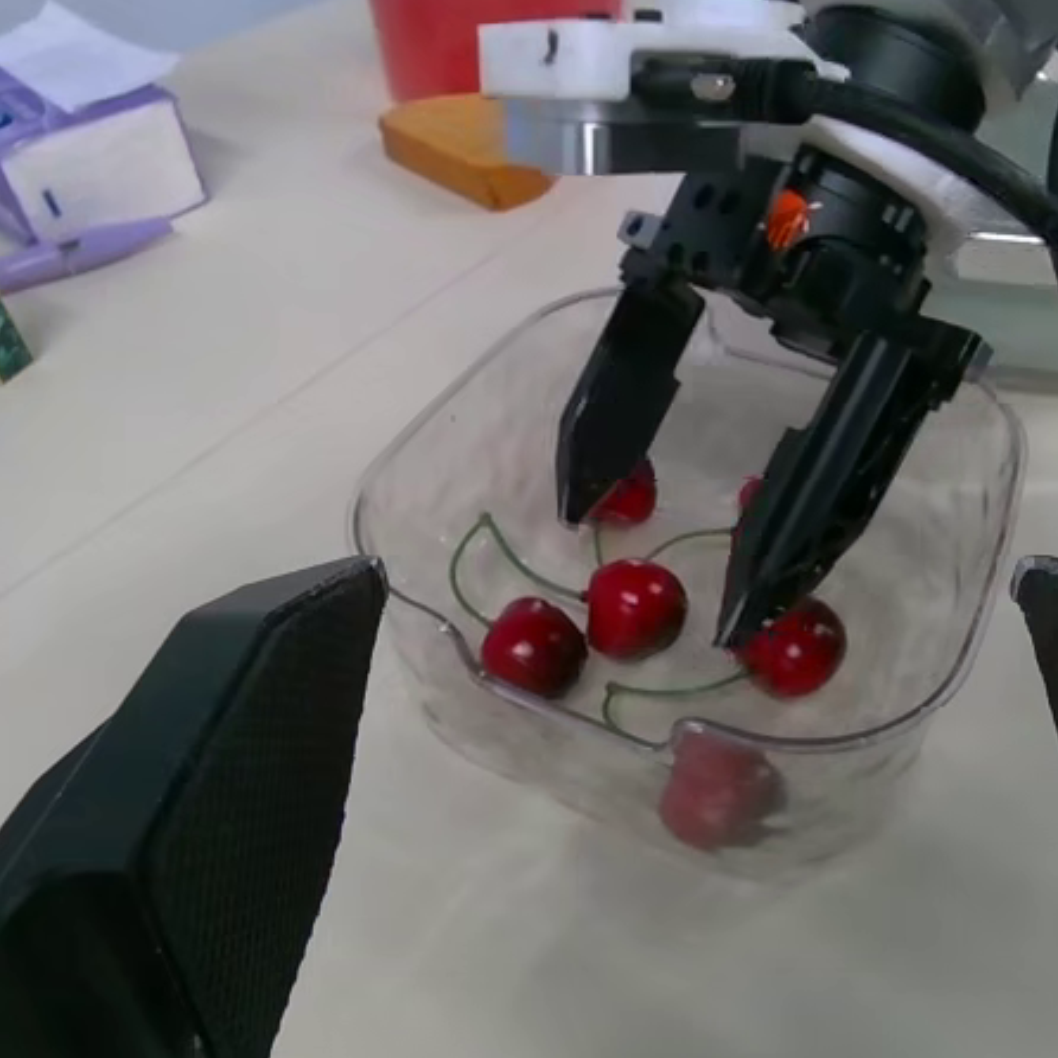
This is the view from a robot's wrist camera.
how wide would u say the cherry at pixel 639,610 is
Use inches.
Around 1.2 in across.
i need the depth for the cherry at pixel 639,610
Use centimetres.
Around 27.0 cm.
